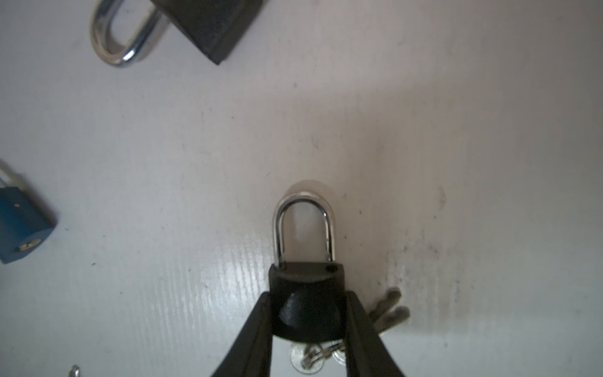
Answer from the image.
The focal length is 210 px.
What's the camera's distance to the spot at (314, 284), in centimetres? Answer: 8.2cm
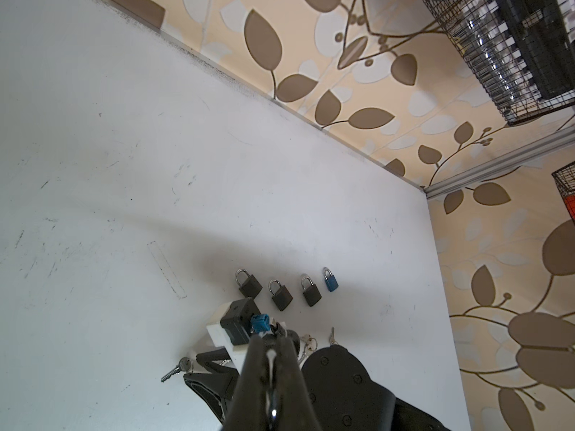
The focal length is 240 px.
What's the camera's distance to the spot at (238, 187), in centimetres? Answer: 45.6cm
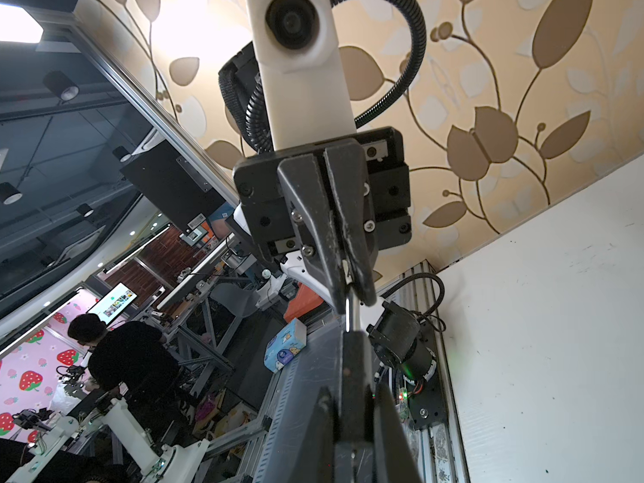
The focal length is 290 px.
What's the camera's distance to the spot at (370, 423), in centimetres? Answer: 8.0cm
